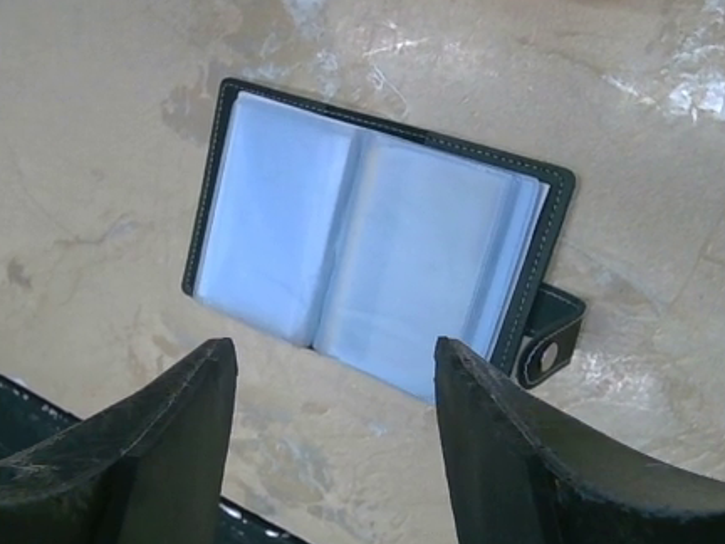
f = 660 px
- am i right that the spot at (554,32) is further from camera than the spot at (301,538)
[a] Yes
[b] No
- [b]
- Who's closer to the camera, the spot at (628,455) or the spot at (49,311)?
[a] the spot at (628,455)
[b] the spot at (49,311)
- [a]
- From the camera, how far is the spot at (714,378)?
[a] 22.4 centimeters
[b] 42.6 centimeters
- [a]
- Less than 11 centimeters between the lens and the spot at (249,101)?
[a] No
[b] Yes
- [a]
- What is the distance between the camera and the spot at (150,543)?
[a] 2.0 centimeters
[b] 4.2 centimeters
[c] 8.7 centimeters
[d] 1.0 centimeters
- [c]
